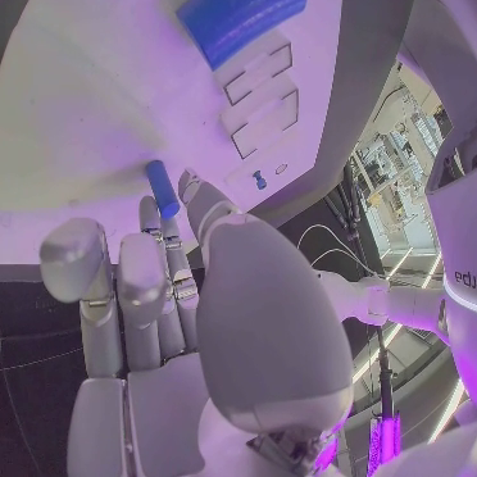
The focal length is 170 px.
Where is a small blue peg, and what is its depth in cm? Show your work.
Location: (162, 189)
Edge pixels: (151, 161), (172, 217)
Span in the image = √((172 − 151)² + (217 − 161)²) = 60 px
Real span ≈ 4.5 cm
Depth = focal length × real span / span in the image = 170 × 4.5 / 60 = 12.8 cm
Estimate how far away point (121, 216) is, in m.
0.176
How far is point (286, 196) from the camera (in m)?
0.411
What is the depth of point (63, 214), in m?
0.123
